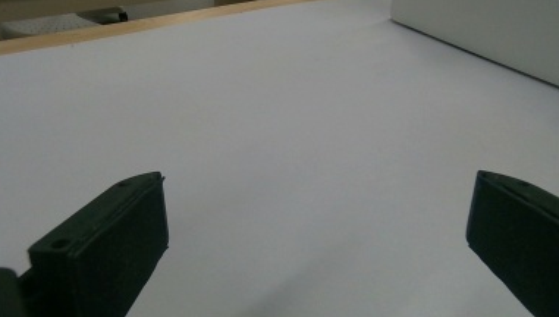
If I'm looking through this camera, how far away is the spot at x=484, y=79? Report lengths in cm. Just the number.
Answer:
32.3
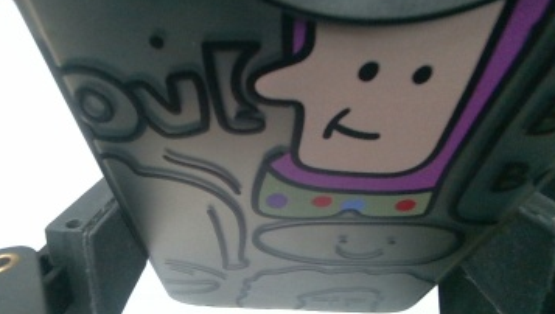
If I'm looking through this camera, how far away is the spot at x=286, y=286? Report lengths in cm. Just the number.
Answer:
8.8
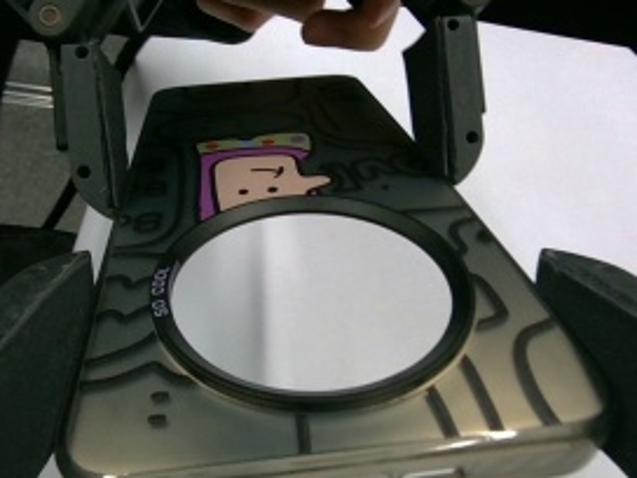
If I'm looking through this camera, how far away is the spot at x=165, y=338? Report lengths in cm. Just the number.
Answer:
7.8
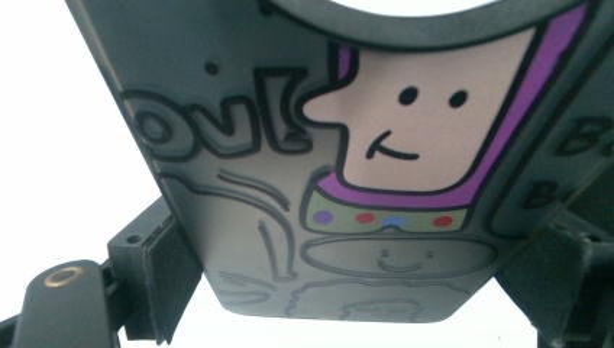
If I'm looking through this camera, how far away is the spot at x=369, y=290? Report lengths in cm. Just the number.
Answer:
8.3
